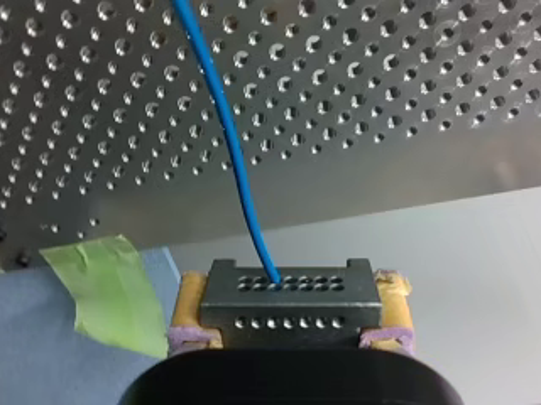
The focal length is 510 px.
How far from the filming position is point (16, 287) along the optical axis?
43.6cm

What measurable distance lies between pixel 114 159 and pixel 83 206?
0.170 ft

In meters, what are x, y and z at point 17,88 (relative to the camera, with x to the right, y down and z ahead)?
(-0.145, -0.065, 0.300)

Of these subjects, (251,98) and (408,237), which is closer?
(251,98)

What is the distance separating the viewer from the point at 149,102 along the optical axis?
0.987 ft

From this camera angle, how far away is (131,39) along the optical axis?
275 mm

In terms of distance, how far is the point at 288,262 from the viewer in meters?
0.407

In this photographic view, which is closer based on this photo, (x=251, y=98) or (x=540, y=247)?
(x=251, y=98)

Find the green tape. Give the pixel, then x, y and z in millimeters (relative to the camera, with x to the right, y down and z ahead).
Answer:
(107, 291), at (-132, 72, 415)

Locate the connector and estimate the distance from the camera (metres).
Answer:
(289,306), 0.102 metres

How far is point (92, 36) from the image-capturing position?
273 millimetres

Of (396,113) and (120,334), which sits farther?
(120,334)

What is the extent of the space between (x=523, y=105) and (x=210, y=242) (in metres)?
0.235

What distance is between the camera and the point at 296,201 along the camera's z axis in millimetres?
358

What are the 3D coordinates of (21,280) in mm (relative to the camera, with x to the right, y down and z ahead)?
(-208, 66, 431)

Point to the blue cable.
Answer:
[232, 135]

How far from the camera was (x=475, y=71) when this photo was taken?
0.942 ft

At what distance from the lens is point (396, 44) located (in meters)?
0.276

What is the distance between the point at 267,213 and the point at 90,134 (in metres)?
0.129

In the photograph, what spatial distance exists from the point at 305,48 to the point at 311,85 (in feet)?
0.076
